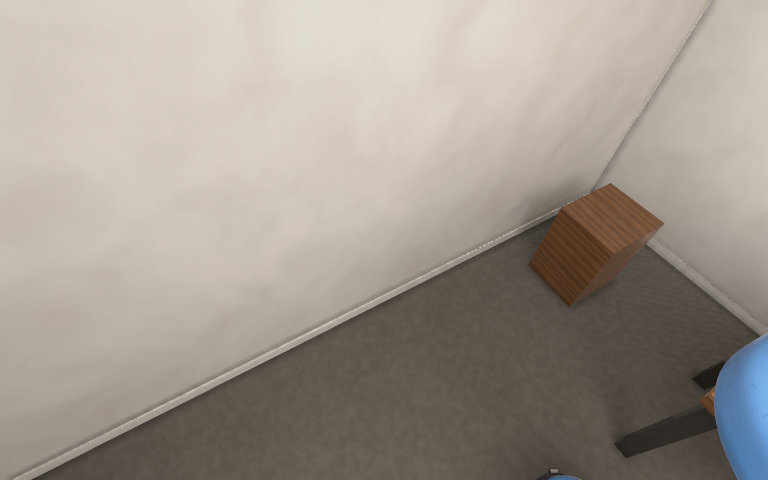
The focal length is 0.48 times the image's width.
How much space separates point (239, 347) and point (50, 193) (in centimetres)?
113.0

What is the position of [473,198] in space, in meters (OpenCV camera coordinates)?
(0.471, -0.218, 2.011)

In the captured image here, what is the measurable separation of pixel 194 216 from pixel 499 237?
1912 mm

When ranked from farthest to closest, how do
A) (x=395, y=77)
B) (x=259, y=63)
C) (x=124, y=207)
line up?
1. (x=395, y=77)
2. (x=124, y=207)
3. (x=259, y=63)

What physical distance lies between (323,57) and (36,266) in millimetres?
960

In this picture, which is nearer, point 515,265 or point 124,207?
point 124,207

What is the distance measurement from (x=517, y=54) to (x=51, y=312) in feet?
5.83

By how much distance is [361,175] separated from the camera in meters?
1.44

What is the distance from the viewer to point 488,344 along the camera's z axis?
2.14 metres

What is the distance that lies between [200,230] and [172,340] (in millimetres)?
604

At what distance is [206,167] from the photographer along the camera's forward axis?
1.09 metres

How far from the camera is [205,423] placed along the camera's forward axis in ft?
6.08

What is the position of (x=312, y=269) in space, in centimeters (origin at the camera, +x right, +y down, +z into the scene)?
(-32.0, 13.2, 170.9)

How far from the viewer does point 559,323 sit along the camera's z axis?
7.333 ft

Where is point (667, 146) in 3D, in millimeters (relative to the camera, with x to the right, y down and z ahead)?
(1684, -555, 2271)

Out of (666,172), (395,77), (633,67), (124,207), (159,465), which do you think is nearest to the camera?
(124,207)

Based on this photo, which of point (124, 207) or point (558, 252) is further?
point (558, 252)

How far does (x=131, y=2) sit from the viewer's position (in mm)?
753

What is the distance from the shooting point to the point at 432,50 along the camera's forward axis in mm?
1207

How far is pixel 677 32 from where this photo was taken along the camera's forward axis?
189.7 centimetres

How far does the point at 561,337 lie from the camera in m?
2.18

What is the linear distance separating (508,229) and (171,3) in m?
2.21

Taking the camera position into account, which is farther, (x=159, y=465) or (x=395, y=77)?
(x=159, y=465)
